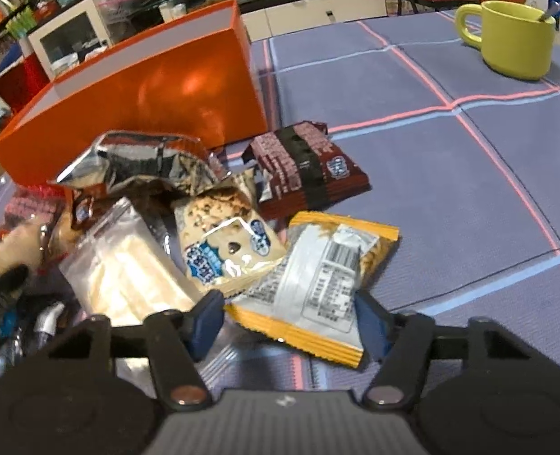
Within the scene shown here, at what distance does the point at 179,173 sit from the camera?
21.6 centimetres

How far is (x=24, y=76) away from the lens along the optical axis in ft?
4.390

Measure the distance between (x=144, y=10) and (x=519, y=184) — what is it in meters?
1.747

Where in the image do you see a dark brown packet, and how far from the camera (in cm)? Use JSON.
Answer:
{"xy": [305, 167], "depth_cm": 20.8}

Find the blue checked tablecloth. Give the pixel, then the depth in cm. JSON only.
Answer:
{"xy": [481, 186], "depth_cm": 19.7}

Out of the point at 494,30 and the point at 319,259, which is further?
the point at 494,30

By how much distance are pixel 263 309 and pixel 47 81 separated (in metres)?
2.094

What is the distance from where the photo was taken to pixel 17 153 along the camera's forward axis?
0.260m

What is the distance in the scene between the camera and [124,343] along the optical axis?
81 millimetres

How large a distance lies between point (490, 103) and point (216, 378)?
315 millimetres

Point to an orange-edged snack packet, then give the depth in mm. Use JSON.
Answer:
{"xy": [319, 280], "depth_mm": 138}

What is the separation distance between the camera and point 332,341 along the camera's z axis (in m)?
0.129

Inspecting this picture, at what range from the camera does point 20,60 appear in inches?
51.13

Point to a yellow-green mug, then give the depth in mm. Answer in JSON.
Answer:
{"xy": [512, 37], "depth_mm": 242}

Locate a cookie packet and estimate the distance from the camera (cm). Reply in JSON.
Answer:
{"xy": [224, 244], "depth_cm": 19.7}

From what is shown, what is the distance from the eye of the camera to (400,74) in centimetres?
32.1

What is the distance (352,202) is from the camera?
21.6 cm

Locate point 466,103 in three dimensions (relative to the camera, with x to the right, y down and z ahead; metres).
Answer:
(0.173, -0.114, 0.262)

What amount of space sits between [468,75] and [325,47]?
0.203 metres

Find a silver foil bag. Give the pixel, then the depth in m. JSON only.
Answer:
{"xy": [143, 163], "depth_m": 0.205}

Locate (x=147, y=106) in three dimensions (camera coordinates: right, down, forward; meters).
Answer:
(-0.112, -0.101, 0.254)

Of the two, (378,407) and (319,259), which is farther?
(319,259)

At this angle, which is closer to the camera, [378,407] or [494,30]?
[378,407]
